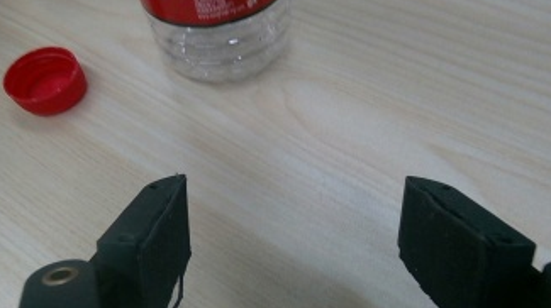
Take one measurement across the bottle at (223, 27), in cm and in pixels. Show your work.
Real span ≈ 5.7 cm
Endpoints: (151, 27), (287, 27)
Span in pixels = 287 − 151 = 136 px
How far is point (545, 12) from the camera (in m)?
0.19
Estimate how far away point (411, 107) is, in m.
0.16
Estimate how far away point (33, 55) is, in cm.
16.9
